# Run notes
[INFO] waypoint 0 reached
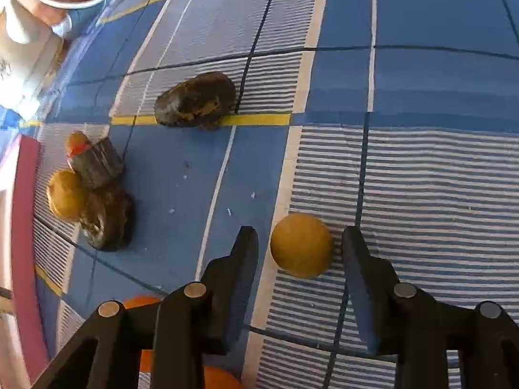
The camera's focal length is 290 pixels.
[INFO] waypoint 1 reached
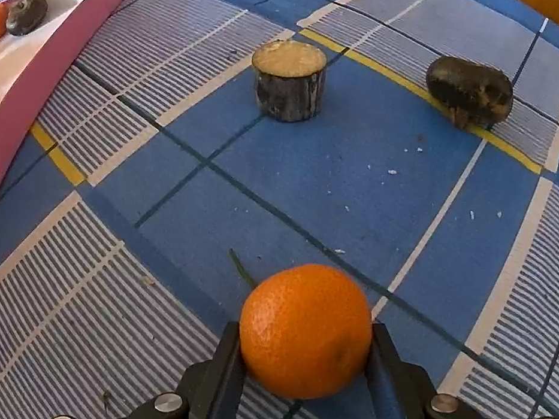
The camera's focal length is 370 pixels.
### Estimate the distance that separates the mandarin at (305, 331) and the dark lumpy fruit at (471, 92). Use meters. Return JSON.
{"value_m": 0.129}

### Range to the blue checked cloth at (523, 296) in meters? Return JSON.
{"value_m": 0.135}

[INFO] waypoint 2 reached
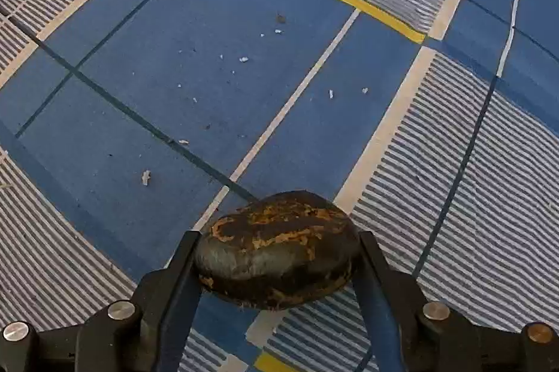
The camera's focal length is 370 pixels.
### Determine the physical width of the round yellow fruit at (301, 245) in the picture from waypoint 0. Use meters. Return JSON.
{"value_m": 0.026}

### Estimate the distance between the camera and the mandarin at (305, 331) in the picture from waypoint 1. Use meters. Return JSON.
{"value_m": 0.099}

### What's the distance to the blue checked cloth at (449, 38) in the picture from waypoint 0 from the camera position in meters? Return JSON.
{"value_m": 0.144}

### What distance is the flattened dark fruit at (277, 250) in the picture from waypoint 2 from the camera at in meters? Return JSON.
{"value_m": 0.099}

